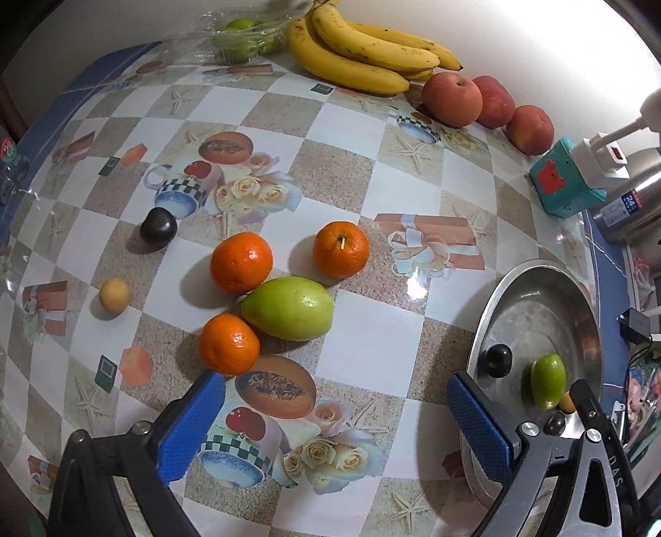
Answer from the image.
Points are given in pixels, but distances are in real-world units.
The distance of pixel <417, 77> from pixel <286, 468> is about 42 centimeters.
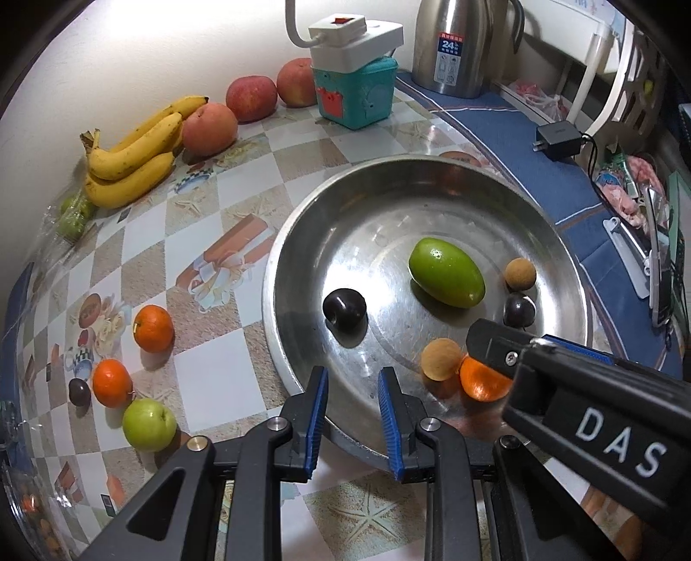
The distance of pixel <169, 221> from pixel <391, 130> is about 27 centimeters.
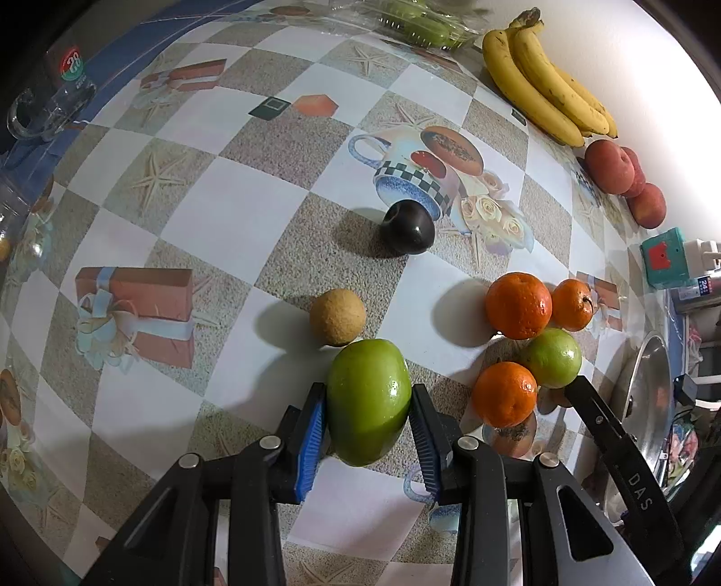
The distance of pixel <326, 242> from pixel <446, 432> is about 11 centimeters.
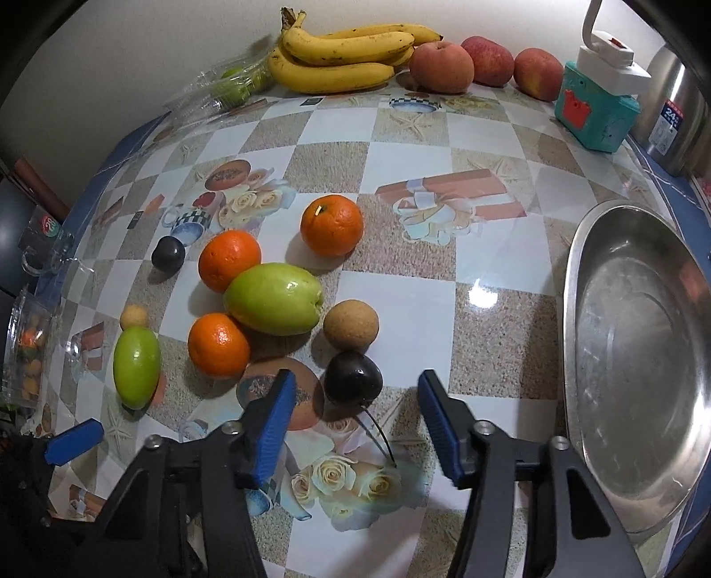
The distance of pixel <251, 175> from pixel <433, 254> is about 17 centimeters.
